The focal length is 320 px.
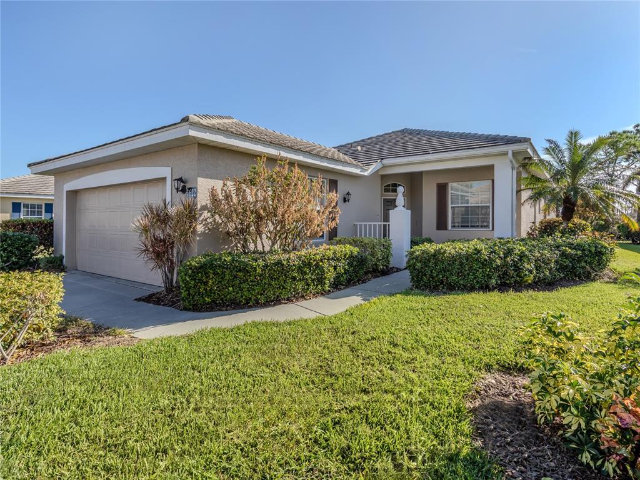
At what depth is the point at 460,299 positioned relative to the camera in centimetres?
672

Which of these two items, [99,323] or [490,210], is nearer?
[99,323]

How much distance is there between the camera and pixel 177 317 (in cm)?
598

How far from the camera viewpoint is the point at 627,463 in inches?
83.3

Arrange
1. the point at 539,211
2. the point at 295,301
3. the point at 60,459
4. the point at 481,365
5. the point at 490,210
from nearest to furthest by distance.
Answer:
the point at 60,459 → the point at 481,365 → the point at 295,301 → the point at 490,210 → the point at 539,211

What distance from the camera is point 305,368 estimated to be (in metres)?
3.71

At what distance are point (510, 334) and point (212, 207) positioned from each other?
20.6 feet

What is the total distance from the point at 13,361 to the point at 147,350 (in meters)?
1.53

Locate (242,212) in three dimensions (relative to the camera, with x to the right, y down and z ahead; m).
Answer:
(-1.74, -0.61, 7.32)

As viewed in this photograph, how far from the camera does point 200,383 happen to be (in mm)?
3395

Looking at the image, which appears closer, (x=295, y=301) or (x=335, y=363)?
(x=335, y=363)

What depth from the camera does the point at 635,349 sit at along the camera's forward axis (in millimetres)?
2479

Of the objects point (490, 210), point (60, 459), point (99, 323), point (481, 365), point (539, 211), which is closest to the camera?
point (60, 459)

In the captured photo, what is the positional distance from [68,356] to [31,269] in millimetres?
9839

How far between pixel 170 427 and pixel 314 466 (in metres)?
1.27

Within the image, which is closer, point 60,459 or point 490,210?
point 60,459

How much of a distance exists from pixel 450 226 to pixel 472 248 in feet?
19.8

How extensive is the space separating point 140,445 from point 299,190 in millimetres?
5942

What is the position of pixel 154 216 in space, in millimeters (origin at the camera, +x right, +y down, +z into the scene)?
(-3721, -526, 7285)

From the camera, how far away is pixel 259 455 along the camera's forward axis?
2.41m

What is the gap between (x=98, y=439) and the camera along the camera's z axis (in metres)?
2.54

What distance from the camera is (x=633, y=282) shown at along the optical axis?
28.5ft

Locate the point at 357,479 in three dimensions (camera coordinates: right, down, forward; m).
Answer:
(0.25, 1.63, 2.22)
